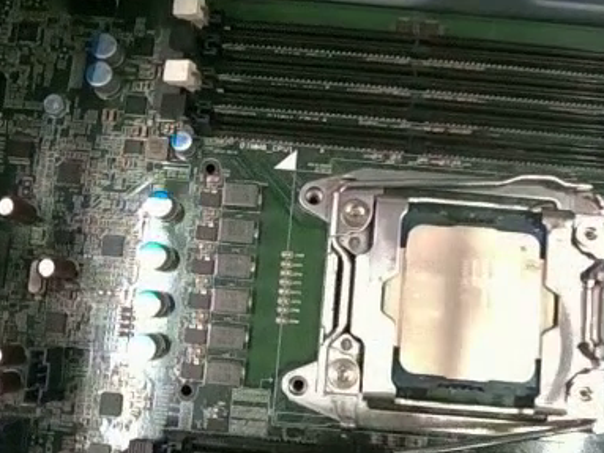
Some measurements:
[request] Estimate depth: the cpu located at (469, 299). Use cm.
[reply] 18.0
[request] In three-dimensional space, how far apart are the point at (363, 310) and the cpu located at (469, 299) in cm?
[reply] 3.1
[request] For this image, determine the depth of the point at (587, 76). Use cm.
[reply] 19.4
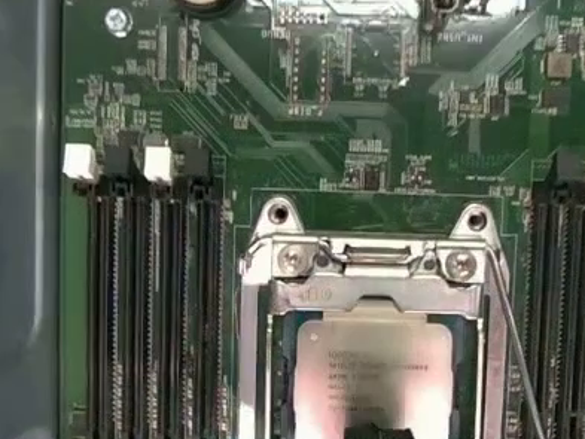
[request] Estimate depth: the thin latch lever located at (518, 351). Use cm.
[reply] 16.5
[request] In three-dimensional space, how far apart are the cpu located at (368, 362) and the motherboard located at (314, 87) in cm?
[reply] 7.9
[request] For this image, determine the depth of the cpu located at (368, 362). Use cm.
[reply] 16.3
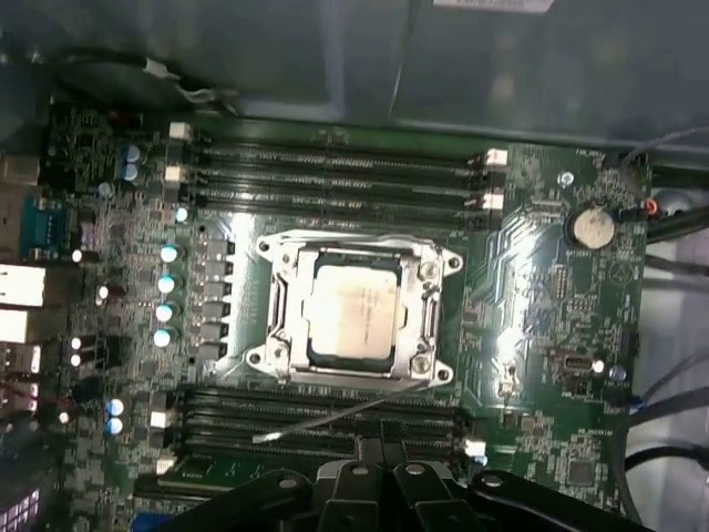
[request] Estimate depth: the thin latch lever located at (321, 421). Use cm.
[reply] 22.1
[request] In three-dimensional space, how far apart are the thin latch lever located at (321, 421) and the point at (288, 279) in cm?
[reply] 7.4
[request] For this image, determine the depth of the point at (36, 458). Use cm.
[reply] 21.5
